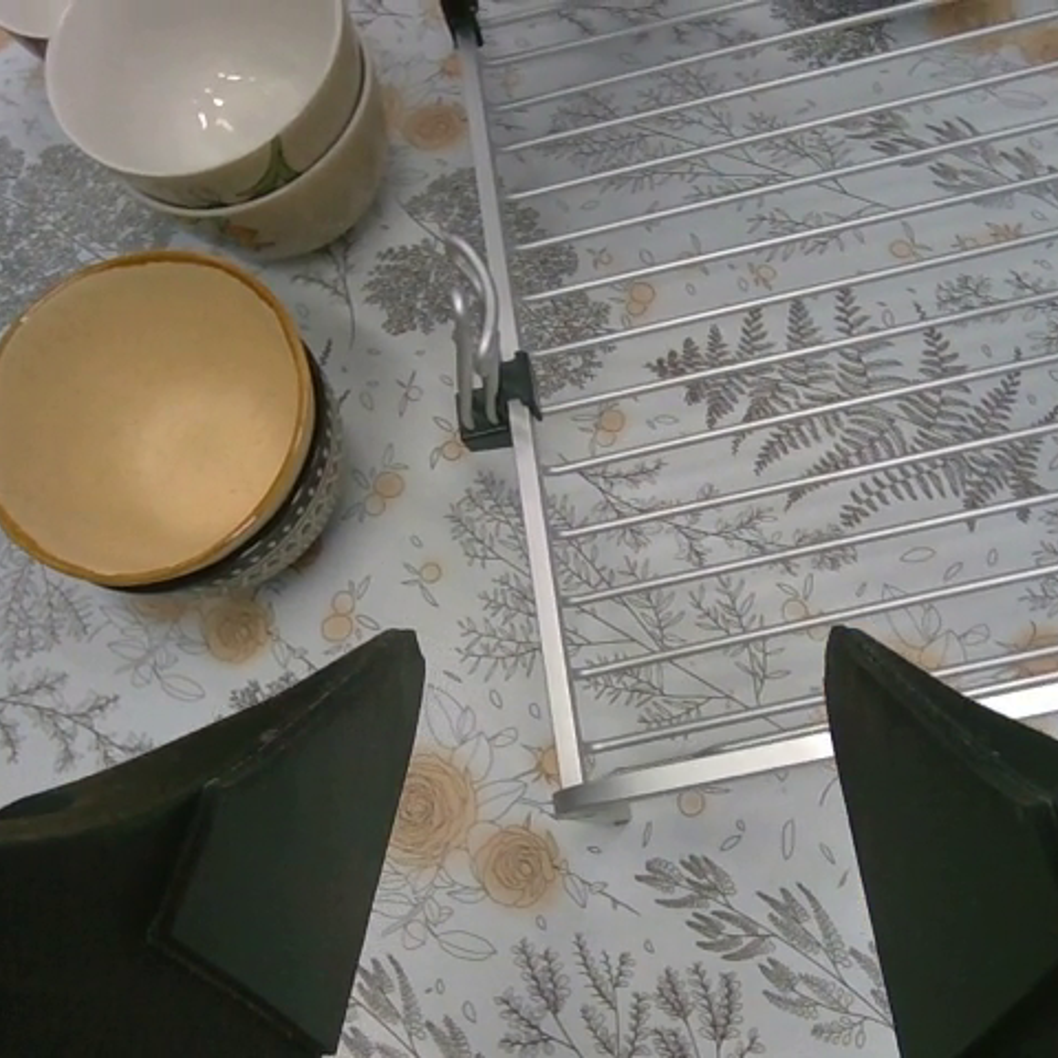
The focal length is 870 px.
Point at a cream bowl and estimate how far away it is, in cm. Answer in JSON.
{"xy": [210, 100], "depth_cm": 37.4}
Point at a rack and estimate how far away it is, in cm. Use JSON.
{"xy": [904, 320], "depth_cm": 34.5}
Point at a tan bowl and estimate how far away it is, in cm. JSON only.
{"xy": [146, 397], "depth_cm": 32.7}
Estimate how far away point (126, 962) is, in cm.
6.5
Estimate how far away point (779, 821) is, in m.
0.294
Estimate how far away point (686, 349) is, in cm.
35.4
